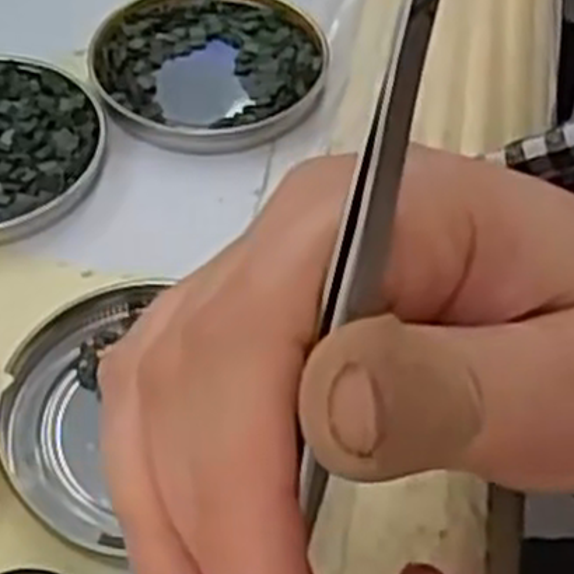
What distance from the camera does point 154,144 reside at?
0.353 m

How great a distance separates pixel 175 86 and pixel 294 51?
0.139ft

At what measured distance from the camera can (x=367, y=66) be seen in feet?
1.225

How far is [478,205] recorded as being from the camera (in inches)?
7.10

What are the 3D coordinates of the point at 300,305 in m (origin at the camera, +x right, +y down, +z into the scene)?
(0.002, 0.003, 0.158)

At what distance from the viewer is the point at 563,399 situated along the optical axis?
0.584ft

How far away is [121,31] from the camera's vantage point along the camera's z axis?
0.379 m

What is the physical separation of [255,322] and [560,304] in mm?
55

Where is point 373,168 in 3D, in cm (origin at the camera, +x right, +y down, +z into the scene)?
(1.2, -1.7, 16.0)

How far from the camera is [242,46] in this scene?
38.3 centimetres

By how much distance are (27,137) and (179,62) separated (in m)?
0.065

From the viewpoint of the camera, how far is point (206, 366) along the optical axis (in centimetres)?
15.7

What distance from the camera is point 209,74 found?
37.7cm

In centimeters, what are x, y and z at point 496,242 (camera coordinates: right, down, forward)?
(3.2, -0.7, 17.8)

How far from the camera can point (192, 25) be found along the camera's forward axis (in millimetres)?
390
